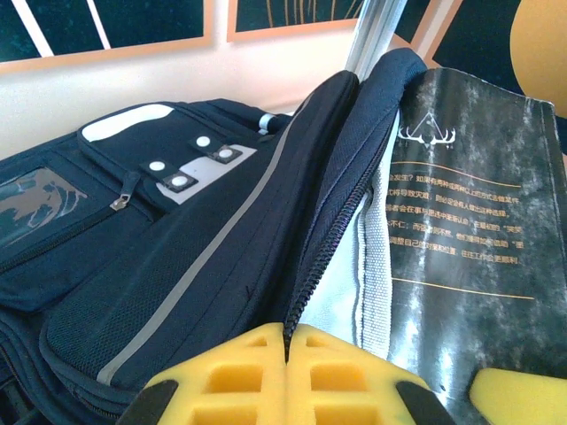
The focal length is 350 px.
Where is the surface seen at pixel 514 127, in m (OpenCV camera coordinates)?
(0.117, -0.044, 0.175)

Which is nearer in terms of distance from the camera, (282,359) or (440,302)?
(282,359)

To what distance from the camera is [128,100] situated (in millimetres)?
413

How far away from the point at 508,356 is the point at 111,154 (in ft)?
1.162

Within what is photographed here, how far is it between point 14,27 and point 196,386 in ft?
1.256

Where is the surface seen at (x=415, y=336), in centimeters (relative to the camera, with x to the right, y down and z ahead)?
(5.4, 5.0, 14.2)

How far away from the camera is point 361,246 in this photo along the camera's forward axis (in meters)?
0.139

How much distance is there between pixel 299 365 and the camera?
0.069 m

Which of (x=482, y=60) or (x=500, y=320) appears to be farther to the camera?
(x=482, y=60)

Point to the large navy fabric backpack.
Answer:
(178, 266)

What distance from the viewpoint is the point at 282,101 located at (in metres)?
0.559

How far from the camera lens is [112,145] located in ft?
1.169

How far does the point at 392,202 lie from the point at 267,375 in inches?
4.37

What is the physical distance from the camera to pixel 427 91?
6.68 inches

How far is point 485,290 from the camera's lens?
0.153m

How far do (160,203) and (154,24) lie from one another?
20.1 cm

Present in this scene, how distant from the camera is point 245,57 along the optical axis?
462 mm

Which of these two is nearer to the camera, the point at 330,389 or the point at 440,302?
the point at 330,389
